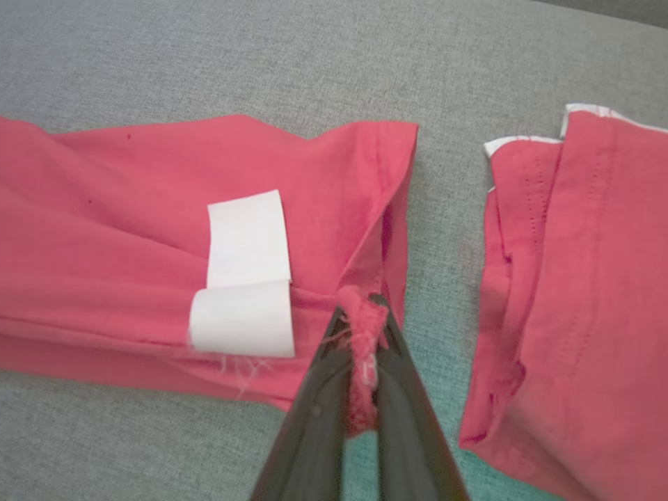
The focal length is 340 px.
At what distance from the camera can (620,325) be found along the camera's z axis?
0.311ft

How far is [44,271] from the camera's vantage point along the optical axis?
136 millimetres

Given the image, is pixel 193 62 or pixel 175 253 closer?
pixel 175 253

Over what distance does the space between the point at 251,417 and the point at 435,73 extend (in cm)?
18.4

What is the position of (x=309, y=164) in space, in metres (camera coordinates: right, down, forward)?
(-0.009, -0.033, 0.138)

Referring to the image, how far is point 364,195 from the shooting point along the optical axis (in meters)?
0.130

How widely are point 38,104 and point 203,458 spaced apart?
0.680ft

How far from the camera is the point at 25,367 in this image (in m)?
0.141

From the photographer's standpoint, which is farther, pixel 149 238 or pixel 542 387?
pixel 149 238

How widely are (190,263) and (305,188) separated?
5.0 cm

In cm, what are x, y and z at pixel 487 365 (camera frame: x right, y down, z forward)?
(5.7, 4.3, 12.1)

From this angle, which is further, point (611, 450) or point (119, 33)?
point (119, 33)

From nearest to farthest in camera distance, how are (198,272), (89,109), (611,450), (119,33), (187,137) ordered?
1. (611,450)
2. (198,272)
3. (187,137)
4. (89,109)
5. (119,33)

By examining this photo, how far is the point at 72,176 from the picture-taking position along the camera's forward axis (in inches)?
5.97

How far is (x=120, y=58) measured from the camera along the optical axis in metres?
0.207

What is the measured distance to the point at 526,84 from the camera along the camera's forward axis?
174mm

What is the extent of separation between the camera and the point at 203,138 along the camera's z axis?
155mm

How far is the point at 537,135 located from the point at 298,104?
117 mm

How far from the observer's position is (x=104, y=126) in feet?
0.609

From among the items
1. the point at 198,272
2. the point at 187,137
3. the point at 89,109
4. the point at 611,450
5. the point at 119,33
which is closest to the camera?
the point at 611,450

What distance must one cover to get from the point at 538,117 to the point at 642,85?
0.069 m

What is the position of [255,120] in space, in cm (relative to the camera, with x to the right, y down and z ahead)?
(-3.4, -5.8, 16.0)

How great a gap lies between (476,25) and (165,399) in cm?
24.7
